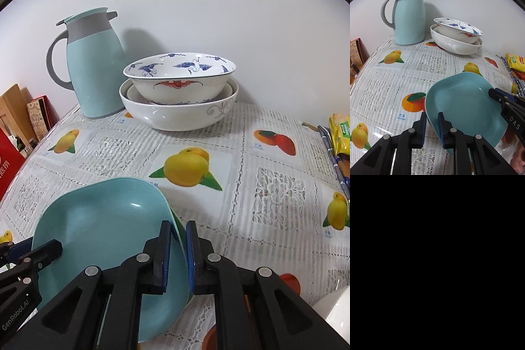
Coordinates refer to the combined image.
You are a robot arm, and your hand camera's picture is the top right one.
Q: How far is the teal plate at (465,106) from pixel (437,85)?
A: 6.9 centimetres
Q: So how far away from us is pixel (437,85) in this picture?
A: 14.9 centimetres
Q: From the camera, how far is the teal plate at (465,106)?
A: 15.3 centimetres
